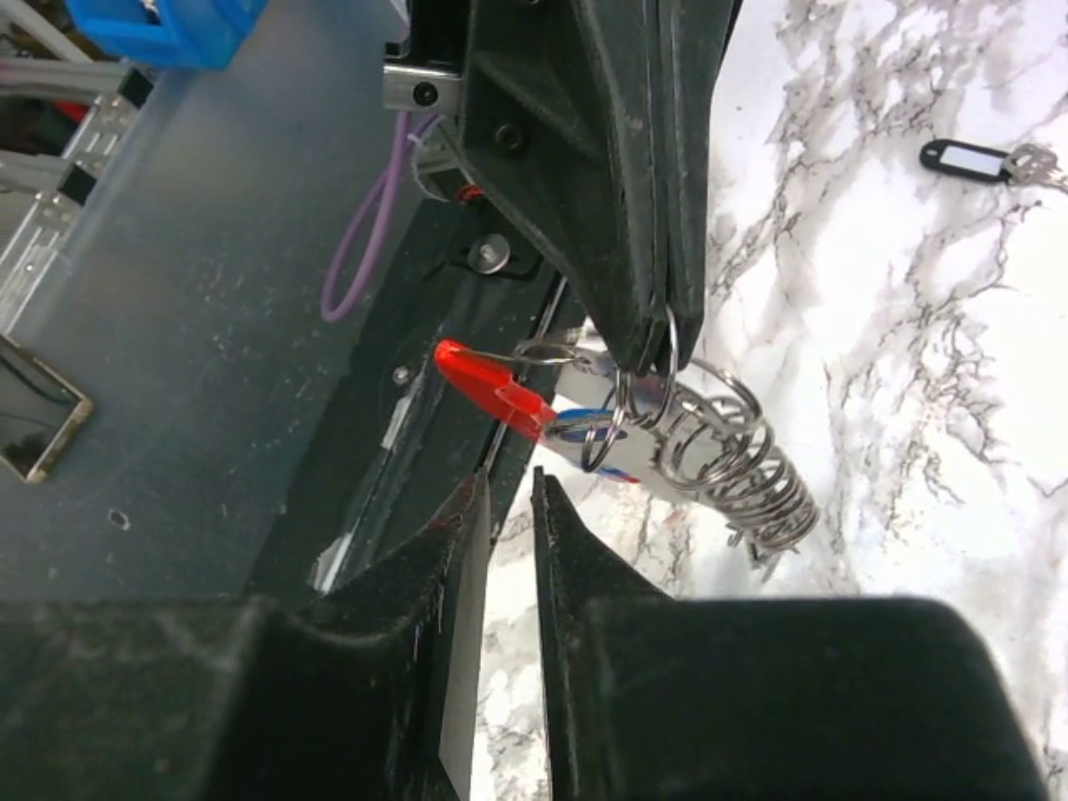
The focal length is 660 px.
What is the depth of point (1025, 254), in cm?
33.8
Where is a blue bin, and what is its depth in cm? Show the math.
Pixel: (197, 34)
Edge pixels: (84, 34), (247, 34)
Size in pixels = 247 - 84 = 163 px
Actual size ~ 15.9 cm
Distance from the camera = focal length * actual size / size in pixels = 660 * 15.9 / 163 = 64.4 cm
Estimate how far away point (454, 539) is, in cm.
10.5
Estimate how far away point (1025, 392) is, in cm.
31.7
